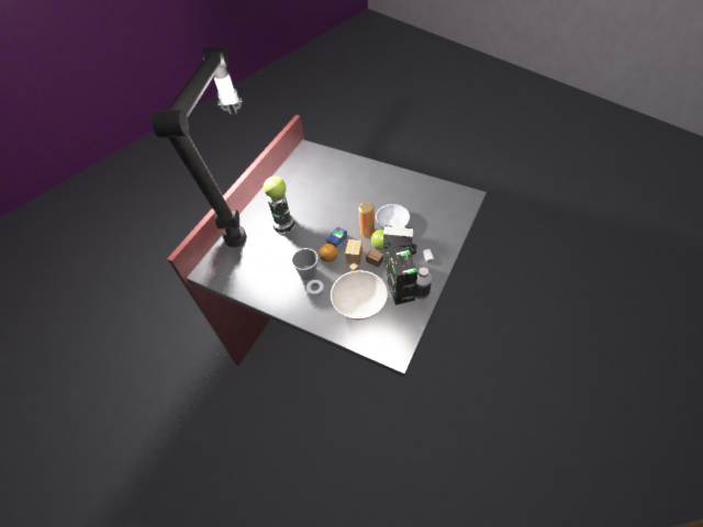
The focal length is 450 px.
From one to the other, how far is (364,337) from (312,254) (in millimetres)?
339

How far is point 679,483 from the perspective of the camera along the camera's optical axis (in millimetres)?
1767

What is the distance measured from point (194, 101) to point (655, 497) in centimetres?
216.6

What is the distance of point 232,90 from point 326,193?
512 mm

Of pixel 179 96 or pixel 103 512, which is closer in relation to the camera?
pixel 179 96

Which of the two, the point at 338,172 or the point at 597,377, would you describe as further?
the point at 597,377

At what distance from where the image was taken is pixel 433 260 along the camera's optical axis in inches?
61.47

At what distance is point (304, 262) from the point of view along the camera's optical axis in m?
1.570

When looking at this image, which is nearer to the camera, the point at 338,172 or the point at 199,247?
the point at 199,247

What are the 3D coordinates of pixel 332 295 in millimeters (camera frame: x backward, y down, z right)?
(-1442, 104, -62)

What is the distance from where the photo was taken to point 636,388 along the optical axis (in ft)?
6.551

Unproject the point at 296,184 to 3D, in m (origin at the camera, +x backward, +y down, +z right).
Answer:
(-1.830, -0.319, -0.225)

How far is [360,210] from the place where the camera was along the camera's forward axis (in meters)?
1.546

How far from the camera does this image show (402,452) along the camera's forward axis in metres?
1.895

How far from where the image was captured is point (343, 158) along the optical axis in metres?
1.908

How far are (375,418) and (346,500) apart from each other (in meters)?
0.343

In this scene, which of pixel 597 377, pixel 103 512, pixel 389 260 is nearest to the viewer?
pixel 389 260

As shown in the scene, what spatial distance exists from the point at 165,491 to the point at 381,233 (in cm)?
139.7

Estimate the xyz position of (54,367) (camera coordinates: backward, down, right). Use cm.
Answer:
(-222.8, 51.3, -146.9)

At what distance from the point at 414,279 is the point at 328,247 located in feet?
1.115

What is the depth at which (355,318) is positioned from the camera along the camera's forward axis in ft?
4.546

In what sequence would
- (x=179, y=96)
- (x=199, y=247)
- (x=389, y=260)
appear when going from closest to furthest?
(x=179, y=96) → (x=389, y=260) → (x=199, y=247)

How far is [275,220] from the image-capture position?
5.379ft
